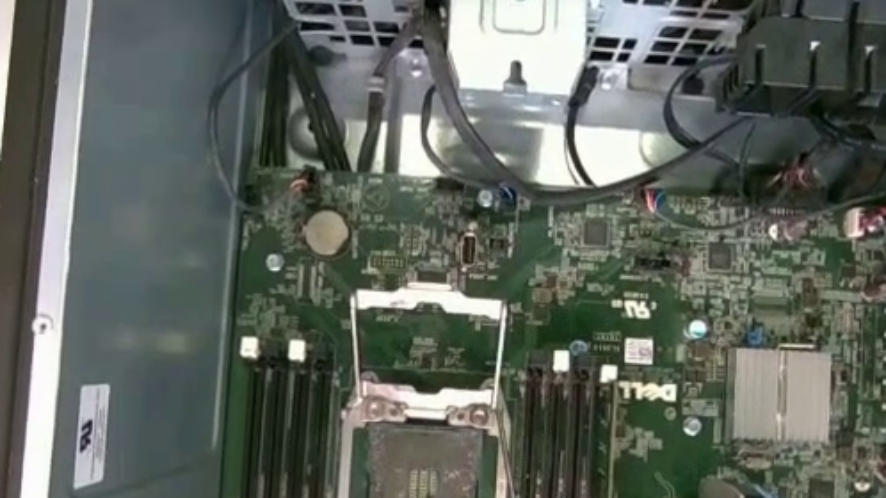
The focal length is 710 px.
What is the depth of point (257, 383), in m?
0.316
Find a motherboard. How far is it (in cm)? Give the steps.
Position in the image: (465, 361)
Edge pixels: (226, 423), (880, 459)
Size in the image = sqrt((880 - 226)**2 + (459 - 423)**2) = 655 px
True size ~ 29.9 cm
Depth = focal length * true size / size in the image = 710 * 29.9 / 655 = 32.4 cm
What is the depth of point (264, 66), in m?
0.335
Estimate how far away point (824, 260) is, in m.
0.326
